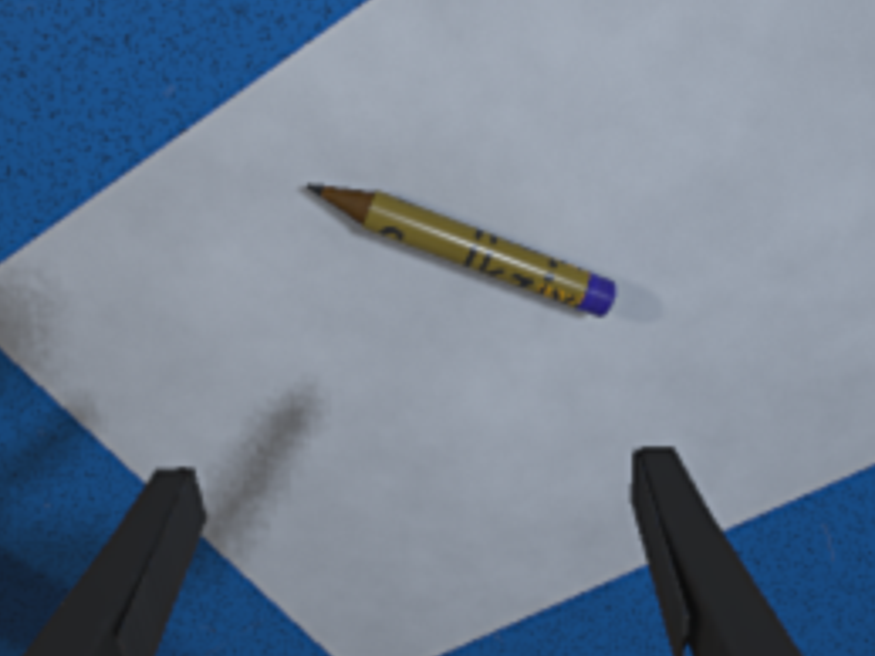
- forward reach from the fingertips to the marker: 159 mm
- the marker horizontal side vs hand: right
